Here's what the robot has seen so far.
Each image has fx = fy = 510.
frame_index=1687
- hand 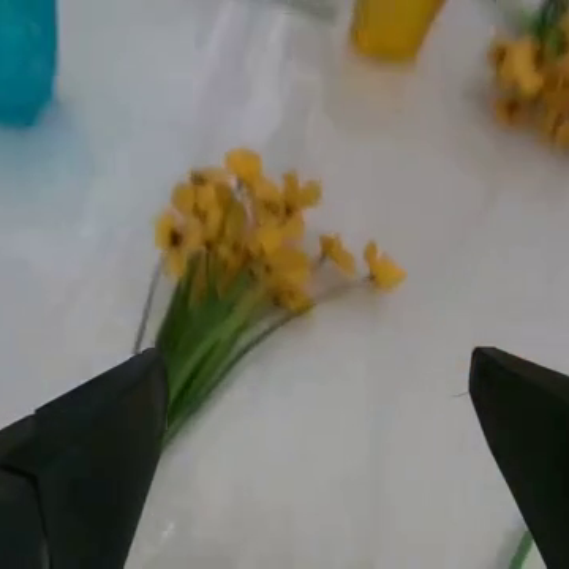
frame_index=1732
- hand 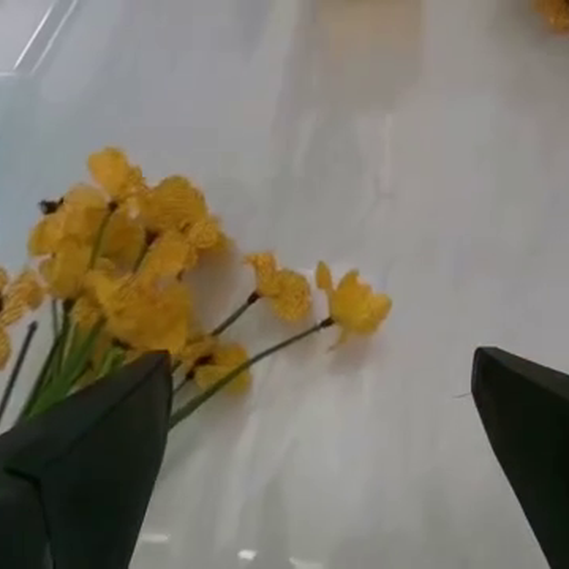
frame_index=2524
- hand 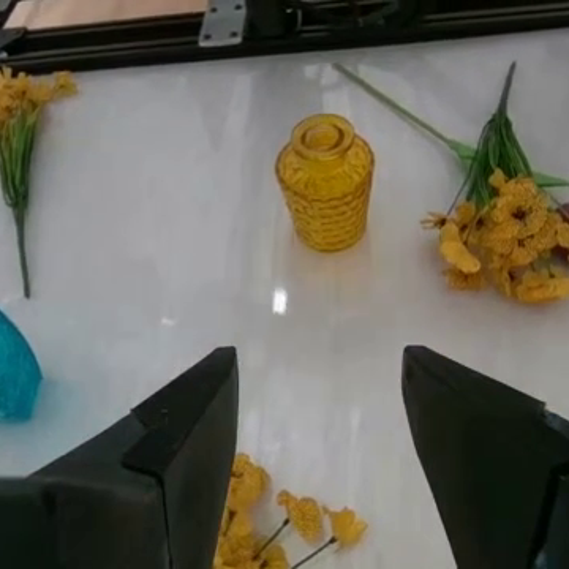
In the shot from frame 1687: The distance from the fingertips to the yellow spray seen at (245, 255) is 16.7 cm.
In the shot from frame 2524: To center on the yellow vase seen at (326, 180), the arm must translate right.
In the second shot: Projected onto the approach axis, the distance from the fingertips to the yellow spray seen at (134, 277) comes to 5.2 cm.
